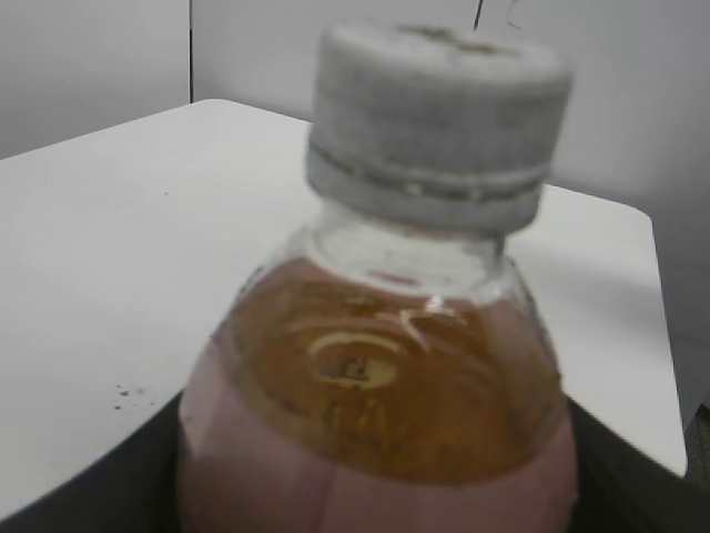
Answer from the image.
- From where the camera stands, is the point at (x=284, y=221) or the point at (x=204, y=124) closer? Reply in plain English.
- In this photo, of the point at (x=284, y=221) and the point at (x=204, y=124), the one closer to the camera is the point at (x=284, y=221).
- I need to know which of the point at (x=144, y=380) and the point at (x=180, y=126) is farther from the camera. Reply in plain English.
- As for the point at (x=144, y=380) and the point at (x=180, y=126), the farther away is the point at (x=180, y=126).
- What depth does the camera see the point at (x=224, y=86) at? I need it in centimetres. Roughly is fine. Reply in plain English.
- Measured from the camera, the point at (x=224, y=86) is 77 cm away.
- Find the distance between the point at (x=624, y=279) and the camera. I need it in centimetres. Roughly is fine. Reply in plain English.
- The camera is separated from the point at (x=624, y=279) by 46 cm.
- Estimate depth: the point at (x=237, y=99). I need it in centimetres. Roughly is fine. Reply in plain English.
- The estimated depth of the point at (x=237, y=99) from the camera is 77 cm.
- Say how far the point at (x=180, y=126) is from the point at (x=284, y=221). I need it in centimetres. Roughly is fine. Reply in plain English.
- The Euclidean distance from the point at (x=180, y=126) to the point at (x=284, y=221) measures 26 cm.
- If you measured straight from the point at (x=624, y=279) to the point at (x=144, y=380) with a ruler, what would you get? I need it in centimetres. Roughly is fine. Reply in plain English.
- In the real scene, the point at (x=624, y=279) and the point at (x=144, y=380) are separated by 38 cm, point to point.
